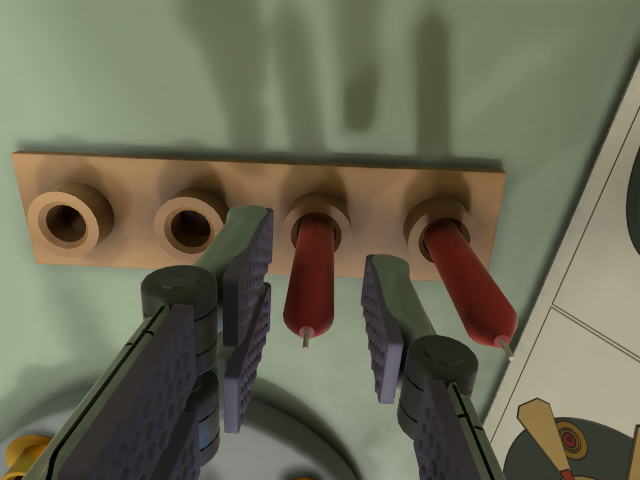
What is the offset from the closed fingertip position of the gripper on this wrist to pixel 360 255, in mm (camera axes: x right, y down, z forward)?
(19, -12, 64)

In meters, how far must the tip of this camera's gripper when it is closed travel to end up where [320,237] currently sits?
0.033

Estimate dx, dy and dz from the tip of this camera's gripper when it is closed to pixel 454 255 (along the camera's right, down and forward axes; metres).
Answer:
(0.046, -0.013, 0.018)

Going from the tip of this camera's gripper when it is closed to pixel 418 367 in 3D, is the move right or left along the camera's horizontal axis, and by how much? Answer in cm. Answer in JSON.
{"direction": "right", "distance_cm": 2.2}

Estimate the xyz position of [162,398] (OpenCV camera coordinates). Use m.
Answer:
(-0.025, 0.025, 0.071)

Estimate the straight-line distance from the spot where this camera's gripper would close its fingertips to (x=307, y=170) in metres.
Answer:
0.068

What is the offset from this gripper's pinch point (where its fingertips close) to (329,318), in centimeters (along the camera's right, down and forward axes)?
(0.4, 0.3, -1.0)

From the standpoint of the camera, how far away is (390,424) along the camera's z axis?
0.239 meters

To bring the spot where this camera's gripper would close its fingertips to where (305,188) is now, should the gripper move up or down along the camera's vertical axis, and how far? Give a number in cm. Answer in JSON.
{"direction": "up", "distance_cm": 3.9}

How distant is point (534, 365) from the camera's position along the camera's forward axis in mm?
204

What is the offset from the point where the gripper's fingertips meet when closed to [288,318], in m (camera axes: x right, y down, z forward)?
(-0.007, 0.003, -0.010)

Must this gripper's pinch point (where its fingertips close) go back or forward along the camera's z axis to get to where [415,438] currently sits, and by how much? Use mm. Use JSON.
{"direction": "back", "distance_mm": 36}

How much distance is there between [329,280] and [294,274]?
0.035ft

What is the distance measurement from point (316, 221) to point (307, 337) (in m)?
0.067

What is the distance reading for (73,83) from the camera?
17.7cm

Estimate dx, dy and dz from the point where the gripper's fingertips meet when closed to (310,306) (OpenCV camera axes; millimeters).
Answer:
(-1, -1, -13)

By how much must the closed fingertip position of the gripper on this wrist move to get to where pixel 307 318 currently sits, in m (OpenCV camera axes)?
(-0.002, 0.002, -0.015)

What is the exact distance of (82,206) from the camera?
0.575ft

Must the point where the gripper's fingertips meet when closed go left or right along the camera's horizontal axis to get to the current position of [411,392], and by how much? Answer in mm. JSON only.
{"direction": "right", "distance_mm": 21}
